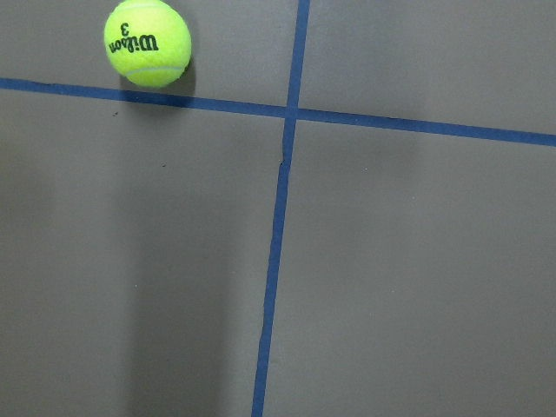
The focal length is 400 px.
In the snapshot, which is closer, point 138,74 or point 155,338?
point 138,74

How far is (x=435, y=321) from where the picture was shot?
359 millimetres

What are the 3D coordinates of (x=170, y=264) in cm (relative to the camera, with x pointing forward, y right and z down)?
(36.6, -9.9, 5.2)

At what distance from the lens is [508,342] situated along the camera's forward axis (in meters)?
0.357

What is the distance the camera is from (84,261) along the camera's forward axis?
14.49 inches

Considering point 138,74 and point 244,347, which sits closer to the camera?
point 138,74

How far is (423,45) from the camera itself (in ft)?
1.168

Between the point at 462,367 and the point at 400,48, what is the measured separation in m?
0.290

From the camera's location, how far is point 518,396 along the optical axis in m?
0.357

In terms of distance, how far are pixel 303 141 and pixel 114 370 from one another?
27.2cm

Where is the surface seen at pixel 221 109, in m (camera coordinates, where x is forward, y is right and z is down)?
(0.362, -0.052, -0.088)

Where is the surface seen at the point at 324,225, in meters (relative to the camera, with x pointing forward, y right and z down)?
(0.361, 0.041, 0.016)

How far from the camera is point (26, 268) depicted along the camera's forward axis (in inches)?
14.56

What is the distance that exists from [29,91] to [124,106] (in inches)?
3.56

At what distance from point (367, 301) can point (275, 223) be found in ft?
0.354

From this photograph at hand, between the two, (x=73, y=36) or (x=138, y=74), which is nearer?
(x=138, y=74)

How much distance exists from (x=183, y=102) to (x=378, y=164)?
18.4 cm

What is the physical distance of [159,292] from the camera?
1.202ft

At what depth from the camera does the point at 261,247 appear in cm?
36.3

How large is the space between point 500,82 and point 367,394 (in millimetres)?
303

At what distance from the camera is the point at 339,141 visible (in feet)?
1.179
